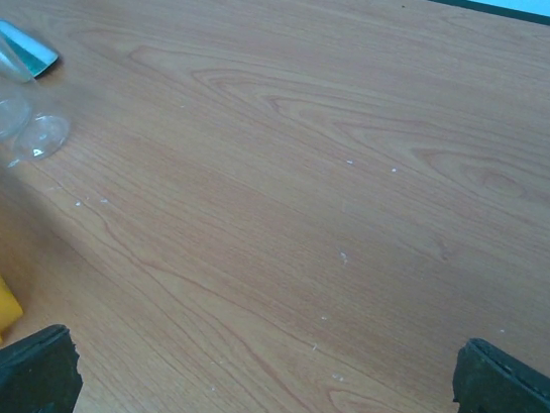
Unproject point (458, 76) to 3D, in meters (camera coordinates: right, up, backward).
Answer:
(0.165, 0.117, -0.360)

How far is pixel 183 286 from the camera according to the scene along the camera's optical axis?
0.945 feet

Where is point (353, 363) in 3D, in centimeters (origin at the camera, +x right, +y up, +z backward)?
(4.9, -9.8, -24.6)

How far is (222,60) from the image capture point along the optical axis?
1.372 feet

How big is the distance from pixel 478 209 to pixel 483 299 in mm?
68

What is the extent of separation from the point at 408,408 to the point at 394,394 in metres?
0.010

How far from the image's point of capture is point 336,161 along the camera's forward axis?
0.329m

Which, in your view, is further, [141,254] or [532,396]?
[141,254]

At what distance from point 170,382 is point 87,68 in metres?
0.364

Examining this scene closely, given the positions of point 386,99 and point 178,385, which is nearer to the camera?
point 178,385

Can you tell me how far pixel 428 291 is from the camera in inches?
10.34

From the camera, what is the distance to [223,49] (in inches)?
16.82

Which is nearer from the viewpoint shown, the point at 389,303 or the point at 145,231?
the point at 389,303

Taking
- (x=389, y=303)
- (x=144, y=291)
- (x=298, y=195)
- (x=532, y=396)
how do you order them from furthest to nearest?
(x=298, y=195), (x=144, y=291), (x=389, y=303), (x=532, y=396)

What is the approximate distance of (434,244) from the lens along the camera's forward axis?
0.279 m

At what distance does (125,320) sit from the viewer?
280 millimetres

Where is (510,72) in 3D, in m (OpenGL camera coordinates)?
(0.207, 0.118, -0.353)

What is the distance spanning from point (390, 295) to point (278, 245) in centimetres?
8.6

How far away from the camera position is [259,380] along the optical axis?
0.247 meters

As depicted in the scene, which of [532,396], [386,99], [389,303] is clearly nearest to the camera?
[532,396]

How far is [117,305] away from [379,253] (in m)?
0.195

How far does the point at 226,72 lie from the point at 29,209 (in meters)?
0.229

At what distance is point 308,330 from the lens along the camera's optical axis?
26.0cm
